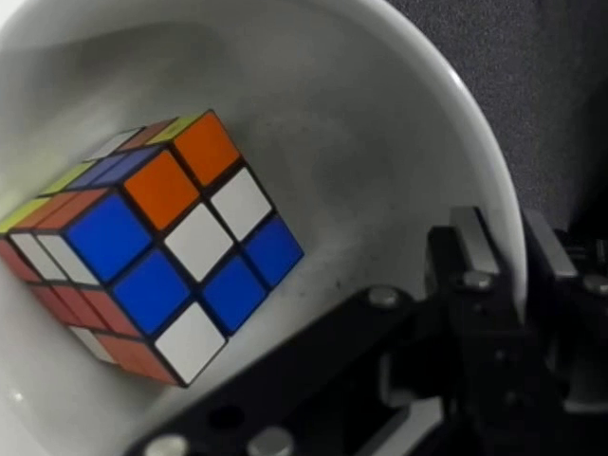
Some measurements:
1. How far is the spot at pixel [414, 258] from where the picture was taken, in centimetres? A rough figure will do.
approximately 20 centimeters
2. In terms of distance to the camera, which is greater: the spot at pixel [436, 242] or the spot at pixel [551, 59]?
the spot at pixel [551, 59]
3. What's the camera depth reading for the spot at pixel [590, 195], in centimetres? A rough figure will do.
approximately 252 centimeters
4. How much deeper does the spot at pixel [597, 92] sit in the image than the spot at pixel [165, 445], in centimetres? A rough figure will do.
approximately 235 centimeters
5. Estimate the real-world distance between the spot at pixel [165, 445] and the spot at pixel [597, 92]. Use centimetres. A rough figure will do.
approximately 269 centimeters
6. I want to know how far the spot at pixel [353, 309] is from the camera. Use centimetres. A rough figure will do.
approximately 12 centimeters
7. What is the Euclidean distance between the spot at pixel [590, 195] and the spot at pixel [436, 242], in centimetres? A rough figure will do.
approximately 262 centimeters
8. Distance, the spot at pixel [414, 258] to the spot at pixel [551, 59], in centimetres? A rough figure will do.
approximately 217 centimeters
